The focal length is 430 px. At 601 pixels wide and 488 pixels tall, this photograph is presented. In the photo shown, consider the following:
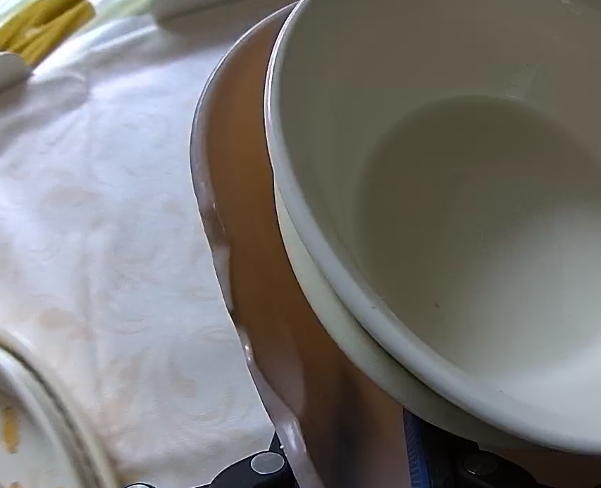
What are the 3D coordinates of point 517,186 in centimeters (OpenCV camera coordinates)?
(5.7, -1.6, 10.4)

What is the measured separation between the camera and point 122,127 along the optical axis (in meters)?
0.252

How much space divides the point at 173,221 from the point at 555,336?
192 mm

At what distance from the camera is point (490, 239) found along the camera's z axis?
102 mm

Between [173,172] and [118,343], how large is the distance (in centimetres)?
9.8

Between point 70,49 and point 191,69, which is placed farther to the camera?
point 70,49

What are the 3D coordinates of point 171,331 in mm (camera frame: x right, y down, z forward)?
(-65, 42, 205)

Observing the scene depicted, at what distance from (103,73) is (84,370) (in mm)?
197

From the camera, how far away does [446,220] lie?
0.343ft

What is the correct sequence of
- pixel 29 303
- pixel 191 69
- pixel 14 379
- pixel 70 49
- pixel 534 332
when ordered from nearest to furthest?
1. pixel 534 332
2. pixel 14 379
3. pixel 29 303
4. pixel 191 69
5. pixel 70 49

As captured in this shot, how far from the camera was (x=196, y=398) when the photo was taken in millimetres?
192

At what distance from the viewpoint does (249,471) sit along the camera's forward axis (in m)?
0.072

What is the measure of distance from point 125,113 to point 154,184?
0.062 meters

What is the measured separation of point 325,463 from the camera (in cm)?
6.9

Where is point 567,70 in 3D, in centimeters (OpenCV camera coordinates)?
(7.1, -5.1, 9.7)

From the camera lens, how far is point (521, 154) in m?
0.106

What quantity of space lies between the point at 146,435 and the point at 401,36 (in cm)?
19.5

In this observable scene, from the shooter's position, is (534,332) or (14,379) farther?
(14,379)

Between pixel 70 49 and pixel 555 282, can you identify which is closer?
pixel 555 282

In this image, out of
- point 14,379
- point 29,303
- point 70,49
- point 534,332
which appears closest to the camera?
point 534,332

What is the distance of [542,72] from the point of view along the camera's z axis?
4.01 inches

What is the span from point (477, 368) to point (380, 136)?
0.207 ft

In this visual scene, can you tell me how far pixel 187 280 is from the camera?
0.704 feet
